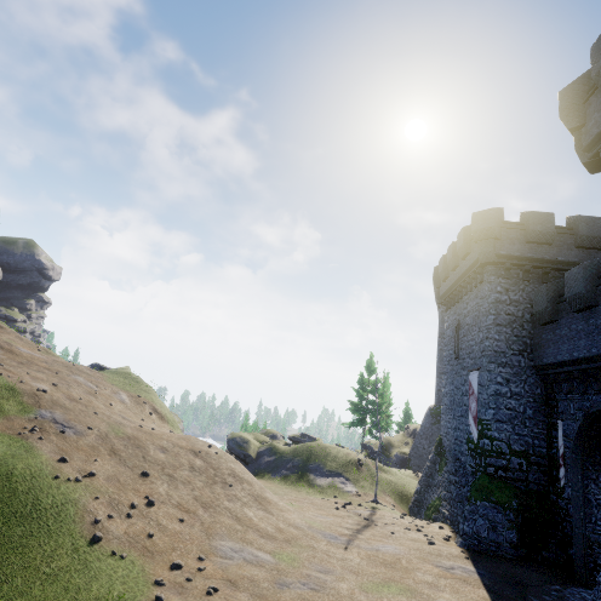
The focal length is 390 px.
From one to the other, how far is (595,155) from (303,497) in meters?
24.2

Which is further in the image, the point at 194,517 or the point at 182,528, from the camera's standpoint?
the point at 194,517

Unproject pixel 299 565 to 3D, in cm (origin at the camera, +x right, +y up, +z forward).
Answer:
(-4, -846, 1338)

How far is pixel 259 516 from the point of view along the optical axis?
54.5 feet

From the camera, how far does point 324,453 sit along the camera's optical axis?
33.3m

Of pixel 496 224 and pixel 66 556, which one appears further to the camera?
pixel 496 224

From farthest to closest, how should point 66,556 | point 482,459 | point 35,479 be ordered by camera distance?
1. point 482,459
2. point 35,479
3. point 66,556

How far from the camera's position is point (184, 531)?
1346 cm

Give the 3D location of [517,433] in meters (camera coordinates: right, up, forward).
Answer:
(10.85, -6.50, 20.38)

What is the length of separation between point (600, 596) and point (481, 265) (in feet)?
52.9

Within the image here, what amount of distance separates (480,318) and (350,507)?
13826 millimetres

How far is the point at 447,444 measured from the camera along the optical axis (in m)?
27.4

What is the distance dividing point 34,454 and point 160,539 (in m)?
5.41

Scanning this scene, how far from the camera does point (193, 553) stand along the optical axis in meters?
12.5

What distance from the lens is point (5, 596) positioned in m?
8.91

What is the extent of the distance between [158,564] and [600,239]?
2501cm

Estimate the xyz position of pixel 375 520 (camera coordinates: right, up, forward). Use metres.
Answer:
(3.94, -11.57, 21.96)

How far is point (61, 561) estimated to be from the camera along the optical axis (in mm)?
10199

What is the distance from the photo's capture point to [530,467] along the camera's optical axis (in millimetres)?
19991

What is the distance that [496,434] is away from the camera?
20.5 m

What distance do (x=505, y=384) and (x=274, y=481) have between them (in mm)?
18454

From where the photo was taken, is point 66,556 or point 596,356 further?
point 596,356

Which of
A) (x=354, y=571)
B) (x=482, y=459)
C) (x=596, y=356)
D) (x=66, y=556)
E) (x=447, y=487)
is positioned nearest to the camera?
(x=66, y=556)
